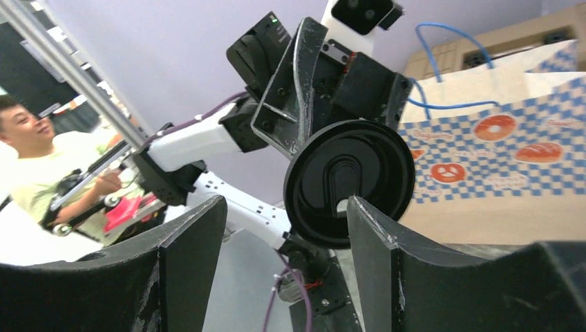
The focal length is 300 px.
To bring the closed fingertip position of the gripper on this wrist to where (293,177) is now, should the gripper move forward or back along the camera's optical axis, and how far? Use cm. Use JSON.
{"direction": "forward", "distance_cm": 3.5}

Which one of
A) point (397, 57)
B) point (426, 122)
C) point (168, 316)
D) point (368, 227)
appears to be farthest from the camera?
point (397, 57)

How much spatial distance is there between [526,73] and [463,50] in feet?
0.893

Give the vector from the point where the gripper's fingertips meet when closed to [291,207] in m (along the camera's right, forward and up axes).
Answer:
(0.001, 0.042, -0.008)

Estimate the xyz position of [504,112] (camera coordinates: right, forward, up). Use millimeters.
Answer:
(253, 366, 64)

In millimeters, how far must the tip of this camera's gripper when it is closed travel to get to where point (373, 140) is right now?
78

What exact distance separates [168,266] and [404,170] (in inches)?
6.19

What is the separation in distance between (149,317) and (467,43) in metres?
0.764

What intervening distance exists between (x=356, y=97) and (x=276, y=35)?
113 millimetres

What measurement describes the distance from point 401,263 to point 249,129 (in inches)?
12.94

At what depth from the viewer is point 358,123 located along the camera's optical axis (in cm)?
18.1

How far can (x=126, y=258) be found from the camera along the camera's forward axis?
7.1cm

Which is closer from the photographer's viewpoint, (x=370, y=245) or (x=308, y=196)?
(x=370, y=245)

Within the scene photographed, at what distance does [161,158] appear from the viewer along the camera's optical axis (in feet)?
1.597

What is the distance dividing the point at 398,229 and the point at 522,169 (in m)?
0.438

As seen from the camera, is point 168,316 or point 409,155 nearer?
point 168,316

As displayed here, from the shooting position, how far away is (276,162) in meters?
0.848

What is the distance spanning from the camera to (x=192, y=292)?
103 mm

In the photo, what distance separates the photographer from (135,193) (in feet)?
4.381

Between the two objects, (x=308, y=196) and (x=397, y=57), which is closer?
(x=308, y=196)

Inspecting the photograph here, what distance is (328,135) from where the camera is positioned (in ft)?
0.589

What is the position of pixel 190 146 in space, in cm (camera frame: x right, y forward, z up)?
(-16.2, 44.9, 2.7)

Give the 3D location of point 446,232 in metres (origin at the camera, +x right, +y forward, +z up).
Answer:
(0.271, 0.545, -0.123)

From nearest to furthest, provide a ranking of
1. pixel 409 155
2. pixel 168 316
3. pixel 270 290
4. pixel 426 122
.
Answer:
1. pixel 168 316
2. pixel 409 155
3. pixel 426 122
4. pixel 270 290

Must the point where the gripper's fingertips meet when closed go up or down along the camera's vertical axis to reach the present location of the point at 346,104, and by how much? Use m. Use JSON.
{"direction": "up", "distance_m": 0.073}

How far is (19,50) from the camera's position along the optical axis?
0.786m

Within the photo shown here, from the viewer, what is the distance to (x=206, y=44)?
71.8 centimetres
